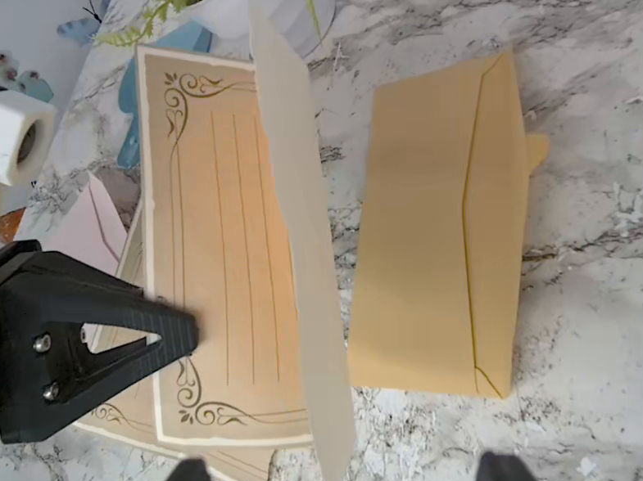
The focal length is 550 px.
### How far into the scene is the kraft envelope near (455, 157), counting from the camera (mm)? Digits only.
360

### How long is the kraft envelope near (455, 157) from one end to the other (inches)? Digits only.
8.3

